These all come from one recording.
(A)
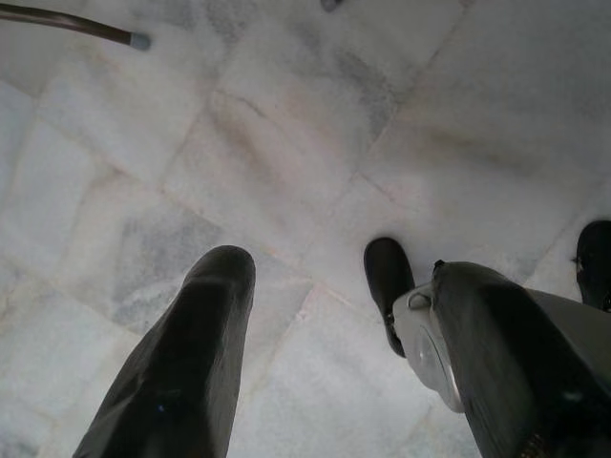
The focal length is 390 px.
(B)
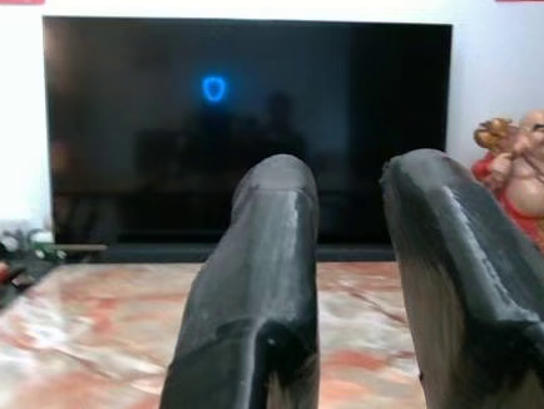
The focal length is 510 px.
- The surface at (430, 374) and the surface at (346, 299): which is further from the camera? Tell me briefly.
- Farther: the surface at (346, 299)
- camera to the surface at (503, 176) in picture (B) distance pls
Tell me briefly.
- Around 122.9 centimeters.
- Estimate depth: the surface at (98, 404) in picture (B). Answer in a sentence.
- The camera is 46.8 centimeters from the surface at (98, 404) in picture (B).
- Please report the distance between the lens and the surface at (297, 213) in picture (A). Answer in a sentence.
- The surface at (297, 213) in picture (A) sits about 65.2 centimeters away.
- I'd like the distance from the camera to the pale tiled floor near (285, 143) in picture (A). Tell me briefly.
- 64.5 centimeters, roughly.
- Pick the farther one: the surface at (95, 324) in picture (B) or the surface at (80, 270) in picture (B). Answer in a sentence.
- That's the surface at (80, 270) in picture (B).
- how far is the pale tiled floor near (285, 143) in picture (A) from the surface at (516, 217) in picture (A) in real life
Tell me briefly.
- roughly 38.8 centimeters
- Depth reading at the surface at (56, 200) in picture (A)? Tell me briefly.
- Depth: 69.9 centimeters.
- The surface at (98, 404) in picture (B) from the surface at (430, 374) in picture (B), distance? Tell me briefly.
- 45.9 centimeters
